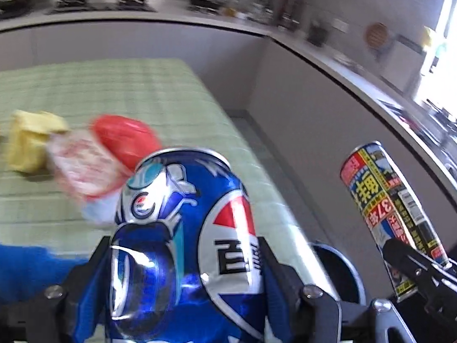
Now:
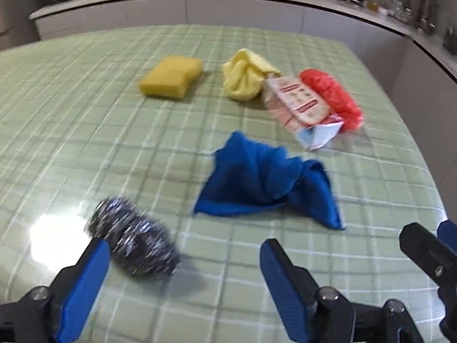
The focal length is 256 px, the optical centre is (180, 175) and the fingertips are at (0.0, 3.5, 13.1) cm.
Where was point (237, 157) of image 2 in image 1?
out of view
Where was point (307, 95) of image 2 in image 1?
[95, 154]
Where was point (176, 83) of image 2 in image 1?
out of view
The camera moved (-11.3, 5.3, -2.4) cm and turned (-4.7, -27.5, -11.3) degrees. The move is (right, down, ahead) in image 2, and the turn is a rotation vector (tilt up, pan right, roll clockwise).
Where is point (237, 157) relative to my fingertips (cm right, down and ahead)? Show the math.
Match in image 1: out of view, so can't triangulate
Depth ≈ 21.3 cm
Right of the camera ≈ 4.9 cm
Down from the camera ≈ -1.6 cm
Offset = (right, down, depth) - fingertips = (4.9, -1.6, 21.3) - (0.0, 3.5, 13.1) = (4.9, -5.1, 8.2) cm
If I closed now, would that point be between the fingertips? no
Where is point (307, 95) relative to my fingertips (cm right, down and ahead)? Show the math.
Match in image 1: (95, 154)
Lens distortion: too large to triangulate
Depth ≈ 28.2 cm
Right of the camera ≈ 15.9 cm
Down from the camera ≈ -10.1 cm
Offset = (right, down, depth) - fingertips = (15.9, -10.1, 28.2) - (0.0, 3.5, 13.1) = (15.9, -13.6, 15.1) cm
If I closed now, would that point be between the fingertips? no
